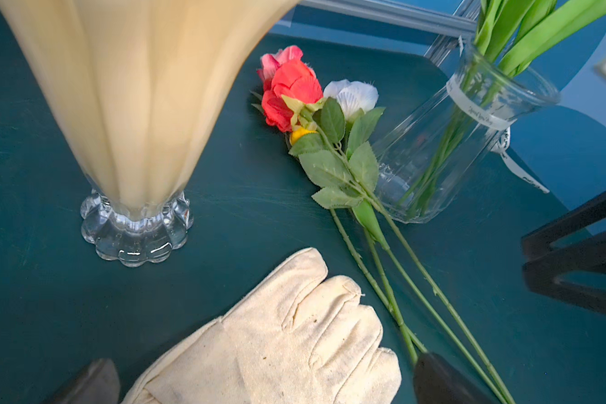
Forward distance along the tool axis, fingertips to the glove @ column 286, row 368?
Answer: 86 millimetres in the pointing direction.
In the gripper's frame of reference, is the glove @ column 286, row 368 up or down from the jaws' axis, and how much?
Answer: Move 134 millimetres down.
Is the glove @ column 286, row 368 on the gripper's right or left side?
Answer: Right, judging by the image.
